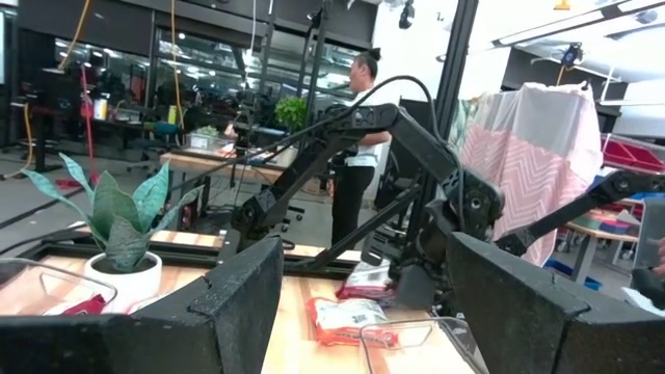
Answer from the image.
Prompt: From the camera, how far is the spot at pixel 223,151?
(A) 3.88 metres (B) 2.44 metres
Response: B

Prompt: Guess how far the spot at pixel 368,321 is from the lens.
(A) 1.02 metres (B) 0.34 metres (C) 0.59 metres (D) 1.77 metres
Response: C

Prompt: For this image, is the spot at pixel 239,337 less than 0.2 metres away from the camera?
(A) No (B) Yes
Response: B

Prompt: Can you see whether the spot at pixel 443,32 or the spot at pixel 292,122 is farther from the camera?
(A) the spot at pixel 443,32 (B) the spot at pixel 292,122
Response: A

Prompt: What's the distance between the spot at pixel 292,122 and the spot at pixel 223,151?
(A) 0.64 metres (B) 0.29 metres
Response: A

